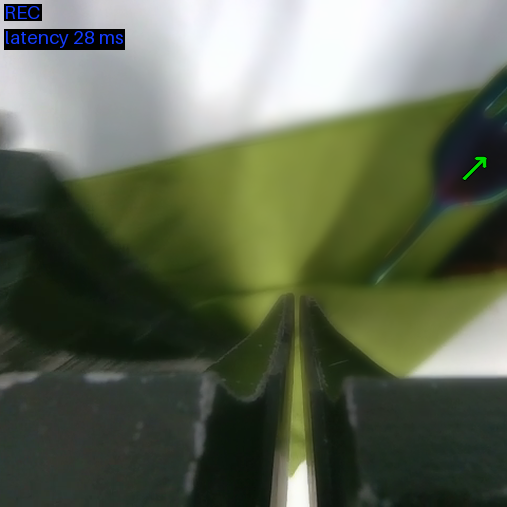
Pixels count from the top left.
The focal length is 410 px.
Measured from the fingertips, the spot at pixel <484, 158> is eight centimetres away.
